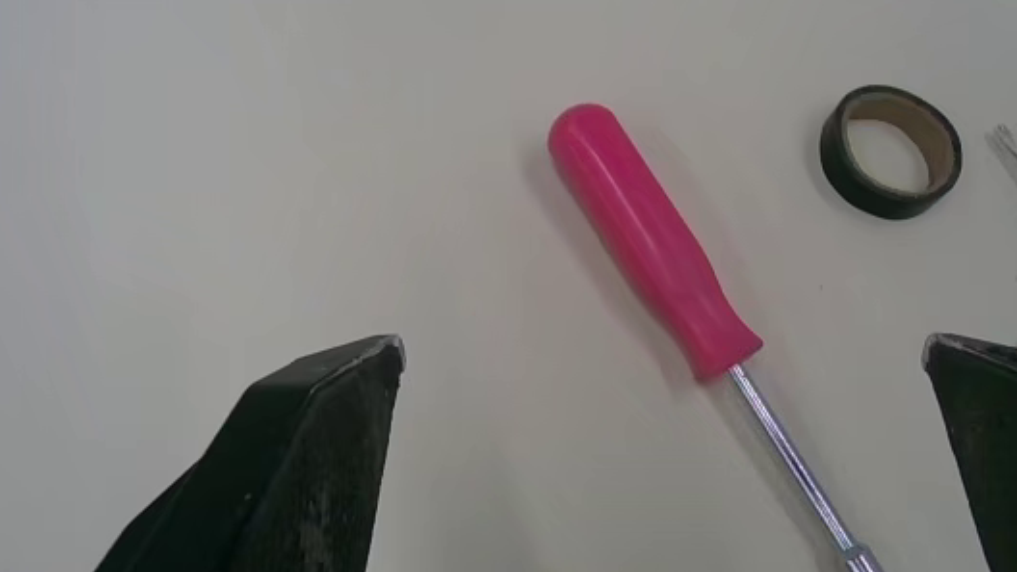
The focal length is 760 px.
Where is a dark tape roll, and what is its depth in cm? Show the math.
Position in the image: (871, 103)
Opposite edges: (832, 112), (945, 194)
Apparent size = √((945 - 832)² + (194 - 112)²) = 140 px
Physical size ≈ 4.3 cm
Depth = focal length · physical size / apparent size = 760 · 4.3 / 140 = 23.3 cm
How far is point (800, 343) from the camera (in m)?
0.221
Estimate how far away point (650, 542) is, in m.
0.194
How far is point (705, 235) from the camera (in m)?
0.231
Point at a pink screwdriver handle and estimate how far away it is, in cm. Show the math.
Position in the image: (651, 245)
Opposite edges: (565, 112), (731, 366)
Apparent size = √((731 - 565)² + (366 - 112)²) = 303 px
Physical size ≈ 8.6 cm
Depth = focal length · physical size / apparent size = 760 · 8.6 / 303 = 21.6 cm
